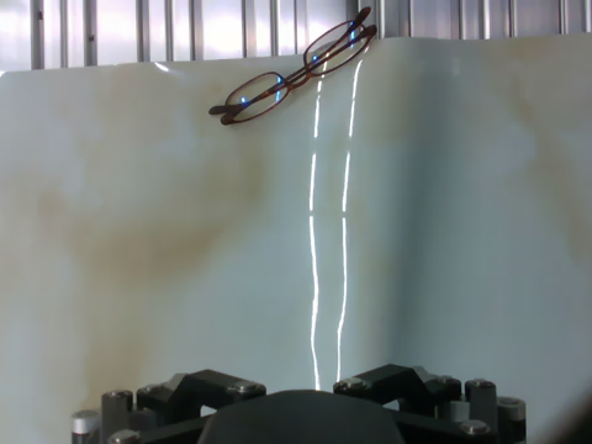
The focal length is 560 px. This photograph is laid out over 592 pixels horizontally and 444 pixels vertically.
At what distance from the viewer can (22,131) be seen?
1.395 feet

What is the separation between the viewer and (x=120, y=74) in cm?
42.4

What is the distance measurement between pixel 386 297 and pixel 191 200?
0.165 metres

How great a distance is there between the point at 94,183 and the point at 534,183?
1.095 ft

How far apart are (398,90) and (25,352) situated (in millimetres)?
343

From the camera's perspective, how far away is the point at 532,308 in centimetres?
42.1

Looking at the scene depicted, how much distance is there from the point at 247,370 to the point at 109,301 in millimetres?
116

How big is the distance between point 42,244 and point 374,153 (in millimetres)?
259

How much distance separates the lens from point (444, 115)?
0.421m

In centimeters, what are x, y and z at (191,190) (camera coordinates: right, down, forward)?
(-7.9, -2.4, 42.4)

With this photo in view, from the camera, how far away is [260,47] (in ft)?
1.394

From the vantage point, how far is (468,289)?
0.422m

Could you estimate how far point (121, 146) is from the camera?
424 millimetres

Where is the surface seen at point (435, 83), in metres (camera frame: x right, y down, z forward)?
(0.107, -0.106, 0.421)

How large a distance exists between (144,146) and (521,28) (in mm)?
300

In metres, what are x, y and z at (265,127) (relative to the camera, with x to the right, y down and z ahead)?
(-0.023, -0.072, 0.423)

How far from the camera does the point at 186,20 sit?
425mm

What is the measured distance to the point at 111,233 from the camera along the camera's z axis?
42.5 centimetres
